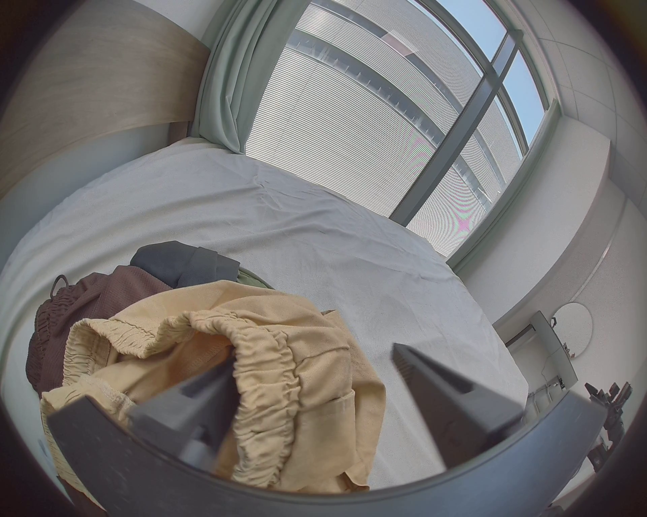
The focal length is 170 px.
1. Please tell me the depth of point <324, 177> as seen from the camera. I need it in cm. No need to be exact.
111
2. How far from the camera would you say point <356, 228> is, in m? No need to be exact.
0.74
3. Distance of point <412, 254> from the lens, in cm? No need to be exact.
88
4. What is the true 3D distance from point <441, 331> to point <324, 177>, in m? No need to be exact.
1.08
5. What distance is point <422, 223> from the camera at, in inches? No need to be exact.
56
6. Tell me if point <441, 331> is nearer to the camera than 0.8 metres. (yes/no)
yes
